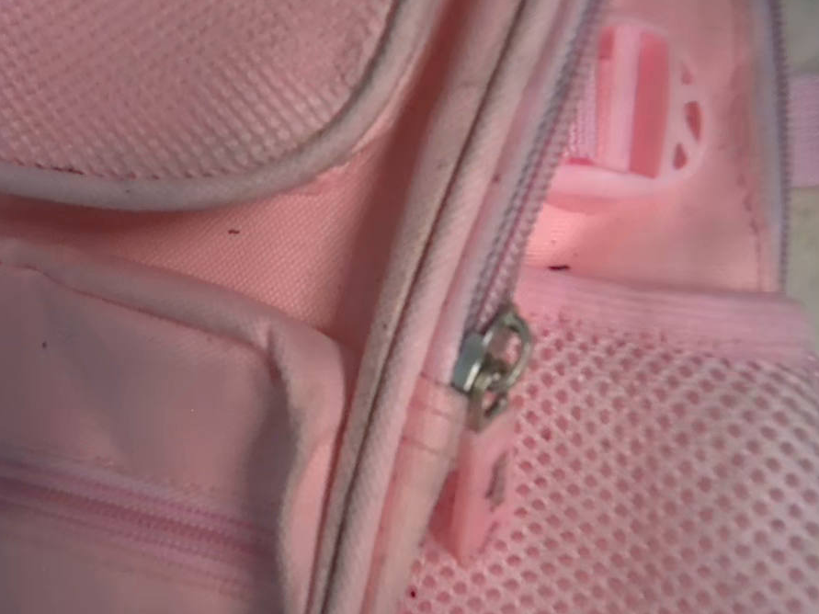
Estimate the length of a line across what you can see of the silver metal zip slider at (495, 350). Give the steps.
Actual size ≈ 1.4 cm
Edges: (468, 409), (516, 308)
Apparent size = √((516 - 468)² + (409 - 308)²) = 112 px
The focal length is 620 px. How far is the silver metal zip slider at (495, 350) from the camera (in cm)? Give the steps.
Distance = focal length · actual size / apparent size = 620 · 1.4 / 112 = 7.8 cm
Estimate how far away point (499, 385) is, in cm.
8.1
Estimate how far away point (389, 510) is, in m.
0.077
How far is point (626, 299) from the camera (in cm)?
8.7
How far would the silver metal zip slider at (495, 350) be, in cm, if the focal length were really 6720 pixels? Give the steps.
Distance = focal length · actual size / apparent size = 6720 · 1.4 / 112 = 84.0 cm
